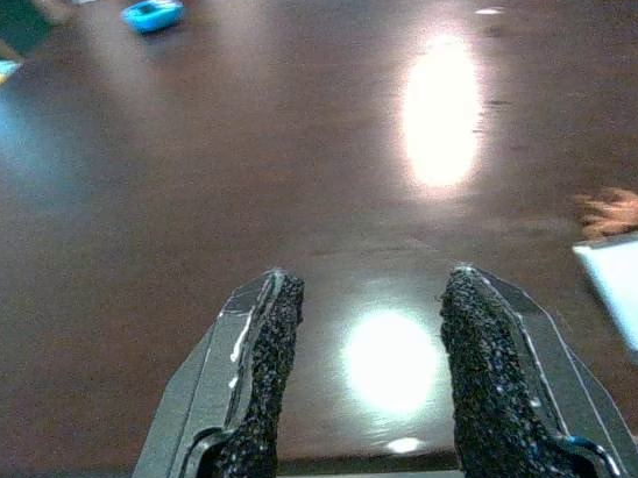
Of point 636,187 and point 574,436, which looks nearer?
point 574,436

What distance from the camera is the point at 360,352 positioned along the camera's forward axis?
22.2cm

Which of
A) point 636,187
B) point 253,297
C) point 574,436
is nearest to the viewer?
point 574,436

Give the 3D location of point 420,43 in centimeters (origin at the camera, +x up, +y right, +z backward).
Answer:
(18.5, 9.6, -44.4)

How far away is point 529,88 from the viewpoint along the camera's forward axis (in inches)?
14.09

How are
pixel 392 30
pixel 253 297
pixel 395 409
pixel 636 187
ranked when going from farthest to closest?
pixel 392 30
pixel 636 187
pixel 395 409
pixel 253 297

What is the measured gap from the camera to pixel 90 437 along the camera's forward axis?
218mm

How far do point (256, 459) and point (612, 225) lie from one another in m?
0.237

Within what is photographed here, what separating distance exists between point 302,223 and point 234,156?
101mm

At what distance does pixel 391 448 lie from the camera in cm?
19.2

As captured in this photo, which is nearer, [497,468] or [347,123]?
[497,468]

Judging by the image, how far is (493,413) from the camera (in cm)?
7.5

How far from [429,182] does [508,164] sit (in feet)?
0.169

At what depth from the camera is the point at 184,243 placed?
11.92 inches

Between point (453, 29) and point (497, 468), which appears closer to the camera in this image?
point (497, 468)

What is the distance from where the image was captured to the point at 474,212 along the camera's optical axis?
0.901 ft

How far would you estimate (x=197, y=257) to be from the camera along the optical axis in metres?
0.291

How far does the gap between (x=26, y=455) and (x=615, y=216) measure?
12.19 inches

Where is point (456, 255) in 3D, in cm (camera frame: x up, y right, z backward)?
(-0.9, 7.3, -25.3)

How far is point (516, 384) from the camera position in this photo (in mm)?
73

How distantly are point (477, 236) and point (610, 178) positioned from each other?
89 mm

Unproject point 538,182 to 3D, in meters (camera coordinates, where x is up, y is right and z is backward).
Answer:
(0.034, 0.132, -0.284)

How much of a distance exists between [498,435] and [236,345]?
0.043 m
